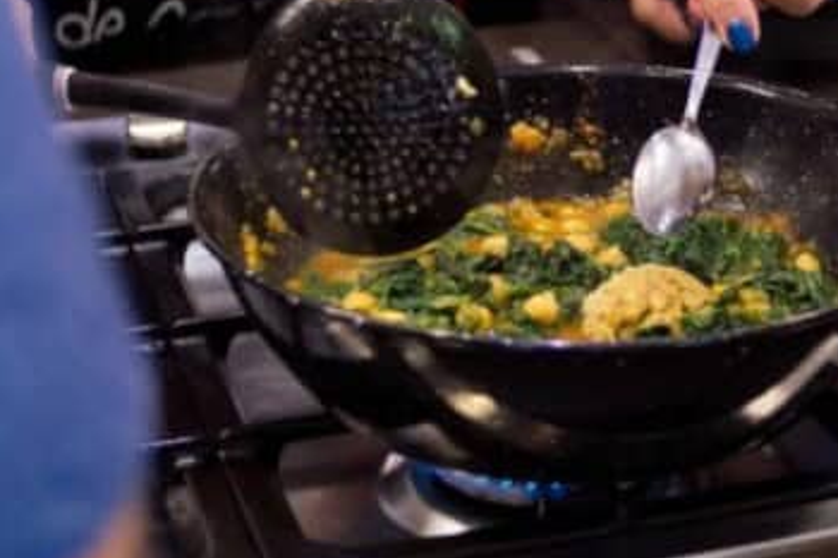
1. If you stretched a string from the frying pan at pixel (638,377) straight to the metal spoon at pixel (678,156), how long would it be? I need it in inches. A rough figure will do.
8 inches
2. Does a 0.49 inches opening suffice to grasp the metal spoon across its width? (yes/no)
No
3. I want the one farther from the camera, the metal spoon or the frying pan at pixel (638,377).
The metal spoon
